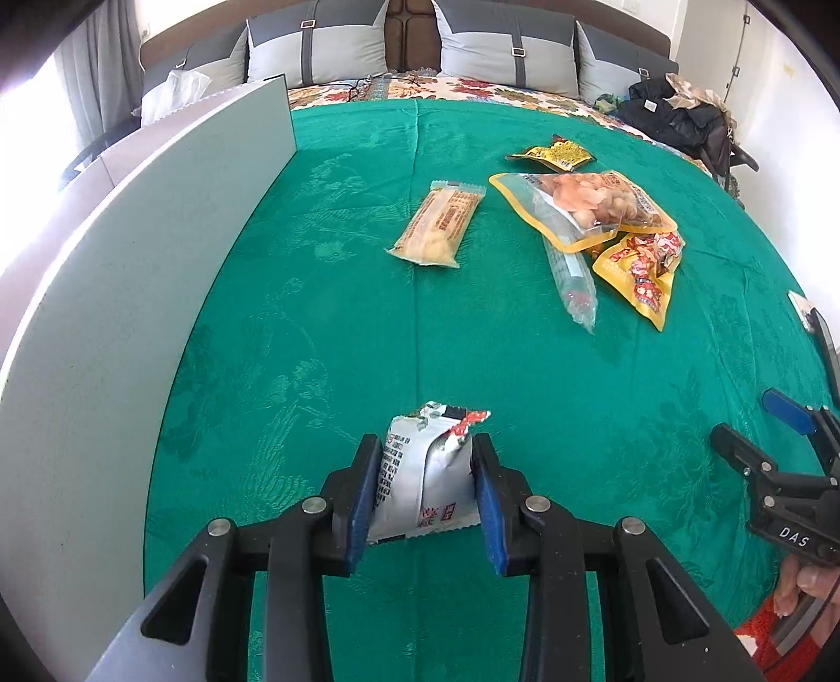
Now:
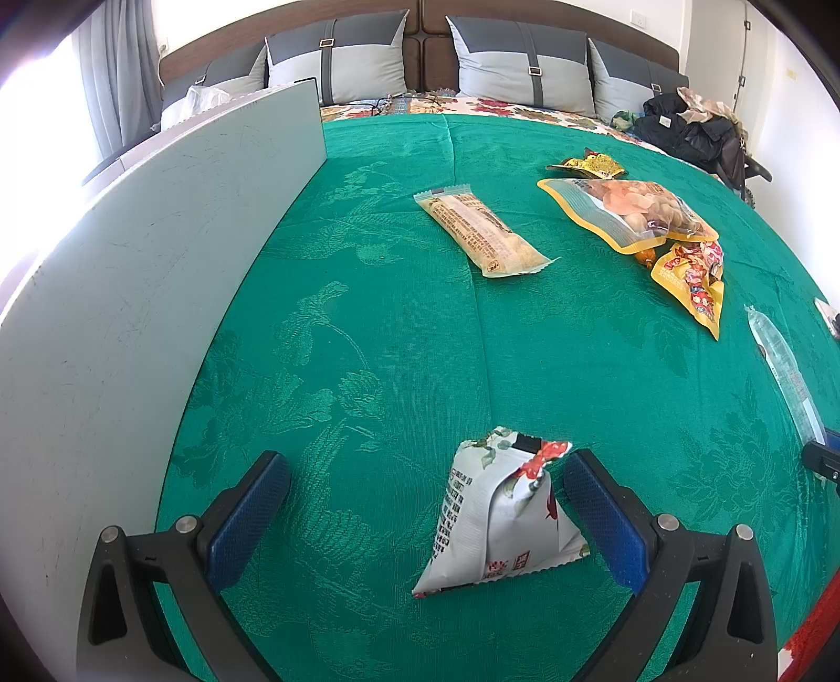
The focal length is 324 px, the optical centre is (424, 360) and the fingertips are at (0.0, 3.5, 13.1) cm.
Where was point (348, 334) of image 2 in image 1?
[302, 326]
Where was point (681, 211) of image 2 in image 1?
[637, 203]
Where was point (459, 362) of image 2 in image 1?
[394, 350]
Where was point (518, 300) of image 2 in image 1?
[456, 293]
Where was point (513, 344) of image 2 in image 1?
[444, 334]
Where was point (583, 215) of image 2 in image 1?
[531, 211]
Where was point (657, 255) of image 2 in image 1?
[604, 247]
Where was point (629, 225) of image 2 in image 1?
[576, 222]
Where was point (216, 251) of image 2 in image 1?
[190, 256]
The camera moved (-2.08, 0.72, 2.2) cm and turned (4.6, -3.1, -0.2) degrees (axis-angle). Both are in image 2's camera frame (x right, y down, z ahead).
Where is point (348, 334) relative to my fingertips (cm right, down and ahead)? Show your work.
Same point in image 1: (302, 326)
Lens distortion: too large to triangulate
Depth by eye ≈ 14.6 cm
Right of the camera = (x - centre x) * depth / focal length = (348 - 424) * 14.6 / 324 = -3.4 cm
Down from the camera = (y - centre y) * depth / focal length = (334 - 360) * 14.6 / 324 = -1.2 cm
Offset = (right, down, depth) - fingertips = (-3.4, -1.2, 14.6) - (0.0, 3.5, 13.1) = (-3.4, -4.7, 1.5) cm
Between the fingers? no
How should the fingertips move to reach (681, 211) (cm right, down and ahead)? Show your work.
Same point in image 1: (637, 203)
Lens distortion: too large to triangulate
Depth by eye ≈ 16.9 cm
Right of the camera ≈ 19.8 cm
Down from the camera ≈ -11.5 cm
Offset = (right, down, depth) - fingertips = (19.8, -11.5, 16.9) - (0.0, 3.5, 13.1) = (19.8, -15.0, 3.8) cm
Between the fingers? no
